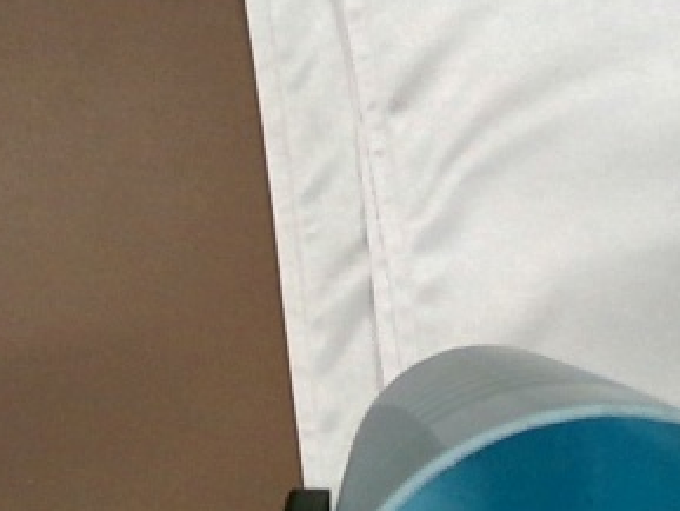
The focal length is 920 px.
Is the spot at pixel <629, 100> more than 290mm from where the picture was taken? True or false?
true

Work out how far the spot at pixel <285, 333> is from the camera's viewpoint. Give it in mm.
440mm

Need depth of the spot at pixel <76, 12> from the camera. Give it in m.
0.427m

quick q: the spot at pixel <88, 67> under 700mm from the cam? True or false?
true

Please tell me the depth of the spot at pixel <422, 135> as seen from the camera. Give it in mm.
426mm

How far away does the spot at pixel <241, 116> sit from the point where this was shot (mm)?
430mm

